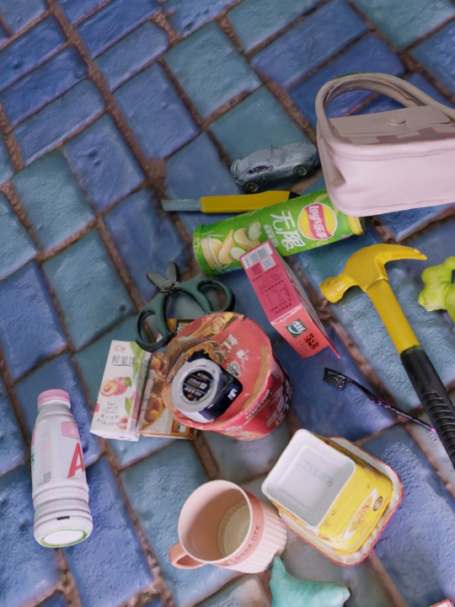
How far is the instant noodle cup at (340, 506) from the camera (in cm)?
79.4
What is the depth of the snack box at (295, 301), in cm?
90.7
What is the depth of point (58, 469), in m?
0.93
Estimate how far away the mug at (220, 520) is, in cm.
82.3
